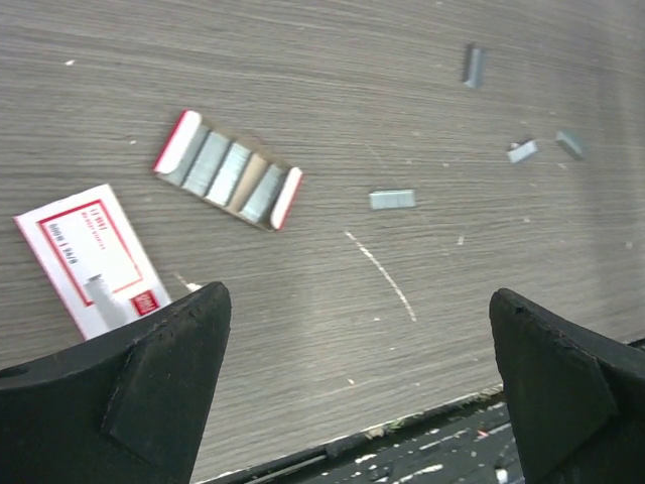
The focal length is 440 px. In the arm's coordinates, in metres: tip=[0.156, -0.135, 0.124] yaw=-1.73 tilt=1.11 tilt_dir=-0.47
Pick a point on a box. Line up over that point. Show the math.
Box: pixel (78, 231)
Spot straight below the gripper: (254, 303)
Offset right in the picture ~ -0.087 m
Offset up in the picture ~ 0.031 m
Picture right, in the arm's axes = (cos(yaw), sin(yaw)) = (cos(-1.73), sin(-1.73)) = (-0.159, -0.987)
Picture up, in the arm's axes = (-sin(yaw), cos(yaw)) = (0.987, -0.159)
Move = offset right * picture right + offset up * picture up = -0.087 * (-0.159, -0.987) + 0.031 * (0.987, -0.159) = (0.044, 0.081) m
New position = tip + move = (0.156, -0.135) + (0.044, 0.081) = (0.200, -0.054) m
Distance to move = sqrt(0.044**2 + 0.081**2) = 0.092 m
Lined up to begin with (within 0.02 m)? 0.092 >= 0.02, so no
